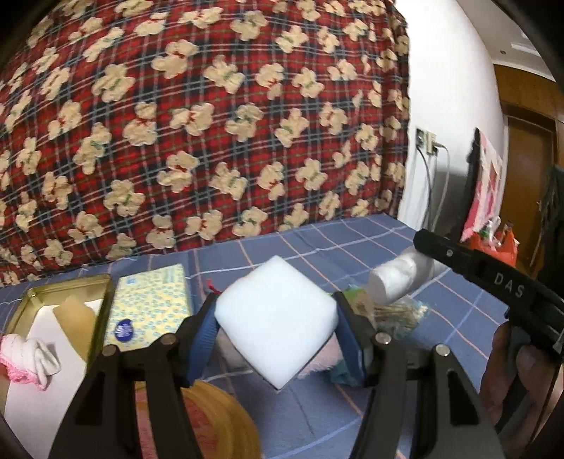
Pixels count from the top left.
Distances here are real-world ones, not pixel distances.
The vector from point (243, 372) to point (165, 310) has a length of ten centimetres.
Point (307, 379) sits seventeen centimetres from the camera.
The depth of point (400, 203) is sixty centimetres.
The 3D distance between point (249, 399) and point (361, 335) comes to fourteen centimetres.
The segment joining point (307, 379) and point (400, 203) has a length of sixty-one centimetres.
